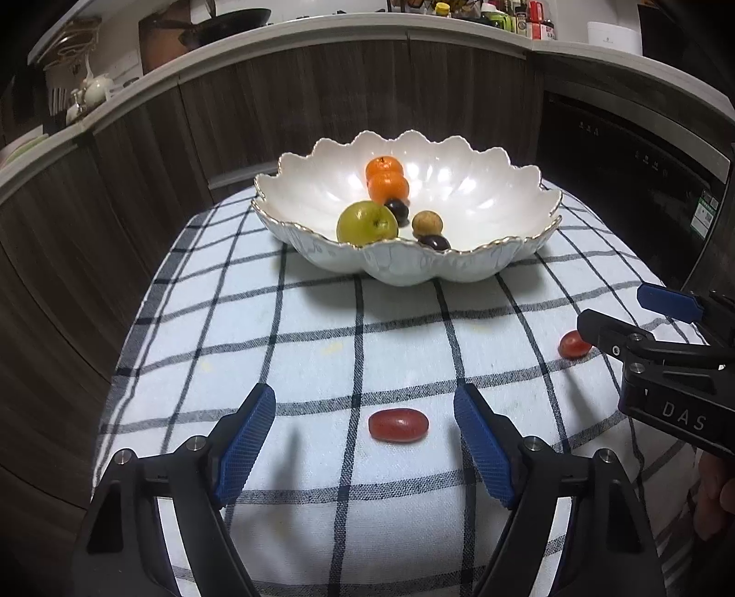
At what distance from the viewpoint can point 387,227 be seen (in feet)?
0.66

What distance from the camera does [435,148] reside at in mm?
316

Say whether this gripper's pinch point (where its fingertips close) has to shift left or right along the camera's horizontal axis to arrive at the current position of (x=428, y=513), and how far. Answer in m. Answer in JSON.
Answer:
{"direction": "right", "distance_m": 0.030}

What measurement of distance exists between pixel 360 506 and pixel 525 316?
166mm

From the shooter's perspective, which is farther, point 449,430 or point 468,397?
point 449,430

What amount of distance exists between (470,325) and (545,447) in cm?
12.4

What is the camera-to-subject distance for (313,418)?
5.78 inches

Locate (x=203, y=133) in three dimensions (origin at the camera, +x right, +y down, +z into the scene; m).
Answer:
(-0.417, -0.465, 0.543)

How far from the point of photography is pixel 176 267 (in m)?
0.25

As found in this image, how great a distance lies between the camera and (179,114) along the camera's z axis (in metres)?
0.48

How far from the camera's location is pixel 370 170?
0.997ft

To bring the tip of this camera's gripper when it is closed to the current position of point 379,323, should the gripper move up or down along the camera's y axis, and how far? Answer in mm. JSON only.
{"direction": "up", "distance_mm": 27}

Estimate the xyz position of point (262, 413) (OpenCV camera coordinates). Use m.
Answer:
(-0.037, 0.037, 0.094)

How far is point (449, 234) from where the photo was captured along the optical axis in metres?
0.25

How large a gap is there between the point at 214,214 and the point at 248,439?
35.1 cm

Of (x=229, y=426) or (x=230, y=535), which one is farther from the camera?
(x=230, y=535)

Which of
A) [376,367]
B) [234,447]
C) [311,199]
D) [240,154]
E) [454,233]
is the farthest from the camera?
[240,154]

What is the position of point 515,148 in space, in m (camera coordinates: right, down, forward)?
(0.463, -0.503, 0.671)

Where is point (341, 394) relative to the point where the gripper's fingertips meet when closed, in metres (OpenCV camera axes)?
(-0.013, 0.012, 0.026)

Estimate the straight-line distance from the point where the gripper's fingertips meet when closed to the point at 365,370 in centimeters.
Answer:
3.6

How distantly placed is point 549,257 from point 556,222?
3.65 inches

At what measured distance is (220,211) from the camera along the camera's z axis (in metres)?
0.34

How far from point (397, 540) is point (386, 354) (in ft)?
0.36

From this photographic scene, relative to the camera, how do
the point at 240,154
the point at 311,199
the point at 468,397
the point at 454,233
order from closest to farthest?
the point at 468,397 → the point at 454,233 → the point at 311,199 → the point at 240,154

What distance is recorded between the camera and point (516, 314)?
18.7 centimetres

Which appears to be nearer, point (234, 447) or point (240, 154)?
point (234, 447)

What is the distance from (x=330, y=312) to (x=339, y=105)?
62.7 centimetres
